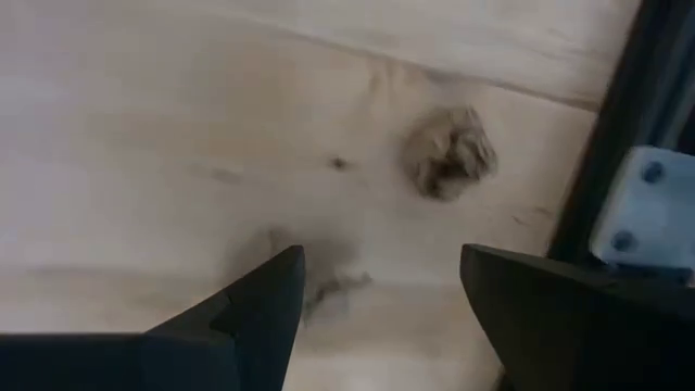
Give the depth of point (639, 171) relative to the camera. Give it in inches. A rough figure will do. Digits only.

6

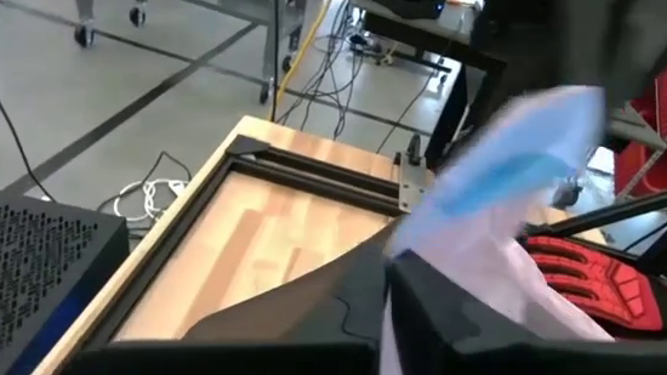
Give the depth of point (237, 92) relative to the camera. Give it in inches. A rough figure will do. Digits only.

101

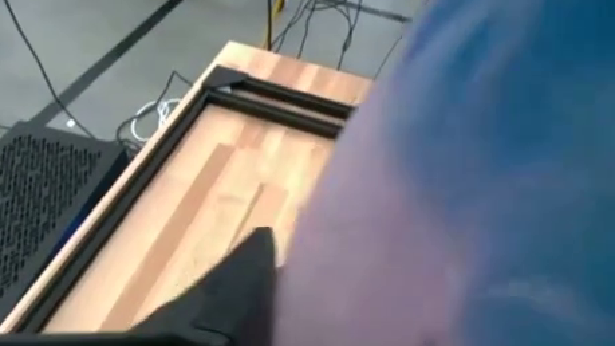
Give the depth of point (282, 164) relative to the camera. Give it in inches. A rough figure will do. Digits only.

26

